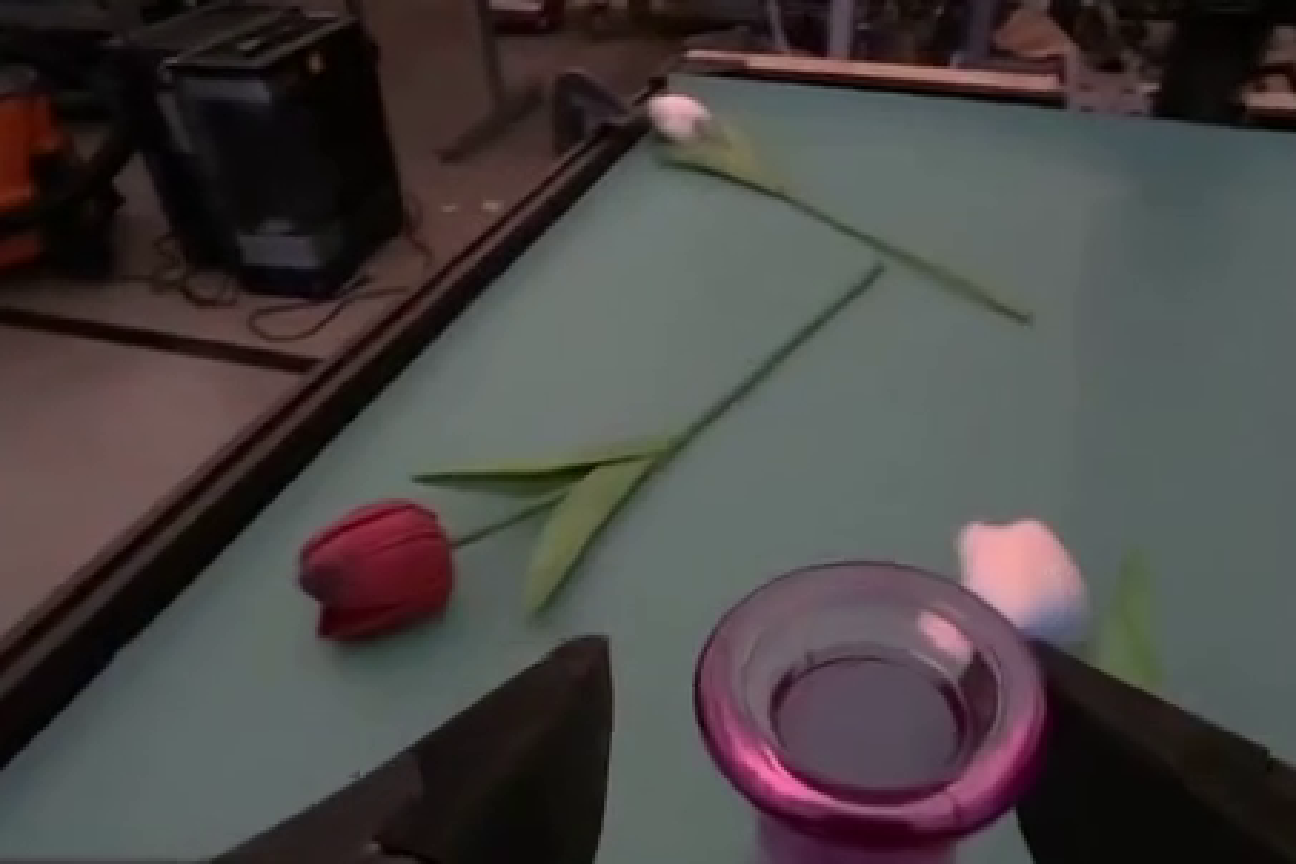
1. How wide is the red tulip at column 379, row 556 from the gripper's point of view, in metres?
0.041 metres
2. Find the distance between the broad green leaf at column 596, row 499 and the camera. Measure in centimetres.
32.8 centimetres
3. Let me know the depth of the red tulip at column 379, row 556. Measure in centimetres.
27.3 centimetres
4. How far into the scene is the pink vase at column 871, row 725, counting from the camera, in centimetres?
9.2 centimetres
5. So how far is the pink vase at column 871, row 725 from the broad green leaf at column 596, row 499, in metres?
0.246 metres
